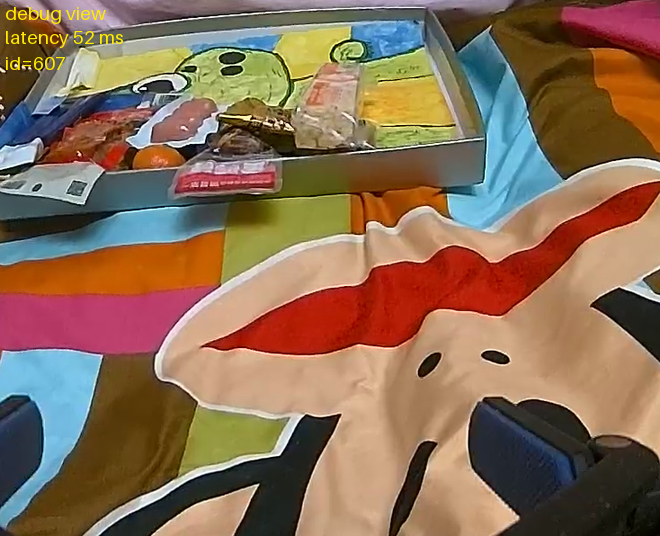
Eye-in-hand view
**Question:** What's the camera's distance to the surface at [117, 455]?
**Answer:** 29 centimeters.

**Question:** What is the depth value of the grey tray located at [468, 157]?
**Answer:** The grey tray located at [468, 157] sits about 42 centimeters away.

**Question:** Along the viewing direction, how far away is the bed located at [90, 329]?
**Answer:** Depth: 37 centimeters.

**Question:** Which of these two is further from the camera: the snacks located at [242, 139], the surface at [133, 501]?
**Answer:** Probably the snacks located at [242, 139].

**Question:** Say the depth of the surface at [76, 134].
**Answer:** It's roughly 44 centimeters from the lens.

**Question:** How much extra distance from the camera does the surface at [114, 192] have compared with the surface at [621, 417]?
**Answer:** About 18 centimeters.

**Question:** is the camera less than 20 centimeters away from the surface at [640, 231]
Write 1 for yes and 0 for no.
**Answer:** 0

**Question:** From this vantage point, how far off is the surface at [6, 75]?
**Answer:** The depth is 48 centimeters.

